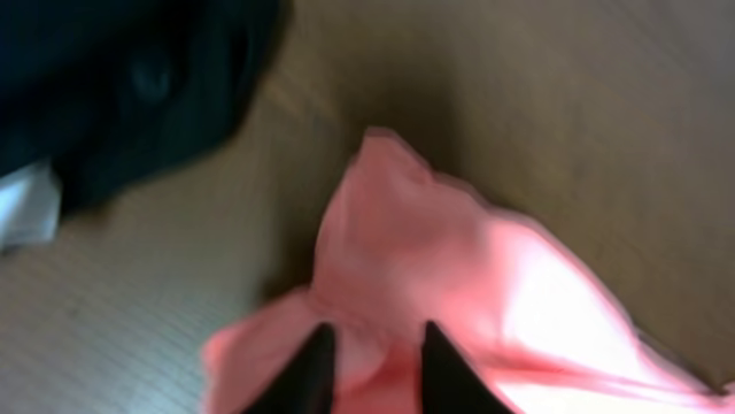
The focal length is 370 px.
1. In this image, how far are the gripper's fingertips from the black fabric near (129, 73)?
12.2 centimetres
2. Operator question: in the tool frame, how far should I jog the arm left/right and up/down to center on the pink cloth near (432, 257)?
3.1 centimetres right / 2.9 centimetres down
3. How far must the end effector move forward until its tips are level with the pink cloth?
8.2 centimetres
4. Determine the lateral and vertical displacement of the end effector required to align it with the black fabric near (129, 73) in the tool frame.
8.4 centimetres left / 5.8 centimetres up
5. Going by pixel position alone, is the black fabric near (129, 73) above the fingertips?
yes
